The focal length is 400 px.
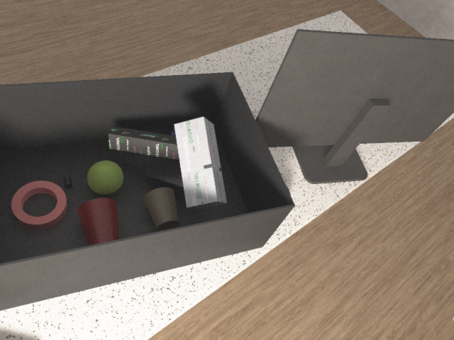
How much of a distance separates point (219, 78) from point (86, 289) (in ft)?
1.95

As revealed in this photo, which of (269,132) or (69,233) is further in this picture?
(269,132)

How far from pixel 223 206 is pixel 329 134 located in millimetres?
358

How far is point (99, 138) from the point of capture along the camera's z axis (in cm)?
108.0

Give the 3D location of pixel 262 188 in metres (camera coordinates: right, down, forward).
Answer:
(0.086, 0.043, 0.968)

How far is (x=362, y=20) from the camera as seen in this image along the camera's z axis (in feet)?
11.37

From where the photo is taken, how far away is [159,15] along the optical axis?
2.83m

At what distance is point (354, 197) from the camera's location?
232.8cm

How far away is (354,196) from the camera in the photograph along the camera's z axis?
2.33 meters

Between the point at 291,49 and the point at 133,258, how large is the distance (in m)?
0.53

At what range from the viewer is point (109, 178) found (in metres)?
0.94

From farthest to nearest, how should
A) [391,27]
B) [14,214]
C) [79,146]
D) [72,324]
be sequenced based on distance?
[391,27], [79,146], [14,214], [72,324]

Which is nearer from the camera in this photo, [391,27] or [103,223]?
[103,223]

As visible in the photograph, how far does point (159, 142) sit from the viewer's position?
3.175 ft

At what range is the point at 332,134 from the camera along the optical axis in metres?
1.13

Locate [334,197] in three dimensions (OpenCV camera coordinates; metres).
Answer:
(0.313, 0.082, 1.172)

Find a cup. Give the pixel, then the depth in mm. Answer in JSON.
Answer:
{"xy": [162, 207], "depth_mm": 939}

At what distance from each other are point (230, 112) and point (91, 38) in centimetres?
181.4
